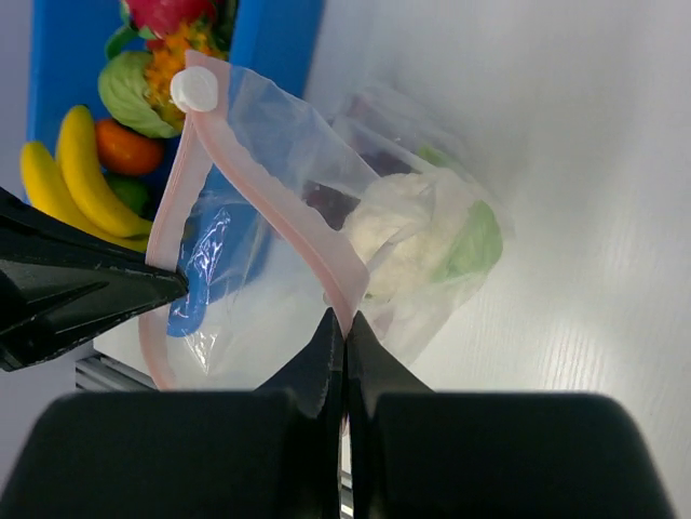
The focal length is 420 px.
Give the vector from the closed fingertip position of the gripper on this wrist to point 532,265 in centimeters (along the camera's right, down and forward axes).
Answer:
(15.6, -1.8, 20.5)

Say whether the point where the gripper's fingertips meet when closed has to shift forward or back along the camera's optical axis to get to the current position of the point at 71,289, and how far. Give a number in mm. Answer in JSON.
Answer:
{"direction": "forward", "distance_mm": 44}

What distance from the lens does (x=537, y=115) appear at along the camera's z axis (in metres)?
0.339

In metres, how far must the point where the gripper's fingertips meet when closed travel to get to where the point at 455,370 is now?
0.282

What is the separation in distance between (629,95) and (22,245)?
38.8 centimetres

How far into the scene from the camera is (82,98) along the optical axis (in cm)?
49.3

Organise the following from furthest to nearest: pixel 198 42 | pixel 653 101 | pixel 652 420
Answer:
pixel 198 42
pixel 652 420
pixel 653 101

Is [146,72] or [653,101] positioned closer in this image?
[653,101]

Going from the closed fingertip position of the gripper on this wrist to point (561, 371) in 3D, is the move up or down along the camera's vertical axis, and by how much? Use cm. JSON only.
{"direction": "down", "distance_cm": 7.1}

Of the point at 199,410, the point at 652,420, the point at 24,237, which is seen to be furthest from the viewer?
the point at 652,420

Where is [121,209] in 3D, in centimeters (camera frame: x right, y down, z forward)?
(-25.0, -6.0, 46.0)

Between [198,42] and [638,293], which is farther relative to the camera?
[198,42]

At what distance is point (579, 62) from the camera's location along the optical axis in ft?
1.053

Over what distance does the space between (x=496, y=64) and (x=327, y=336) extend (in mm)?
325

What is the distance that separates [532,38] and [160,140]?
0.421 m

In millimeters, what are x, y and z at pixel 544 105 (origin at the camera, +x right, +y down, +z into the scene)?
(156, -127, 336)

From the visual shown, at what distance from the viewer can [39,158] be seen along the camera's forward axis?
436mm

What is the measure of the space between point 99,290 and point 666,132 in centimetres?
37.6

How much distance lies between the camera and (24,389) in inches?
26.43

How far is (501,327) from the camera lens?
37.3 cm

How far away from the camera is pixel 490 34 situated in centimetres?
34.8

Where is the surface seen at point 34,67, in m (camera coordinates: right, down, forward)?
(-0.345, -0.215, 0.457)

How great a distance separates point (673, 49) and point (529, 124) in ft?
0.331

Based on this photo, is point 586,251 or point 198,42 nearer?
point 586,251

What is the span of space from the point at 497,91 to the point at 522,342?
215mm

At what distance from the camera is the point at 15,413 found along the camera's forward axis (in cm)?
66.7

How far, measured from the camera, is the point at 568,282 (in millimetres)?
343
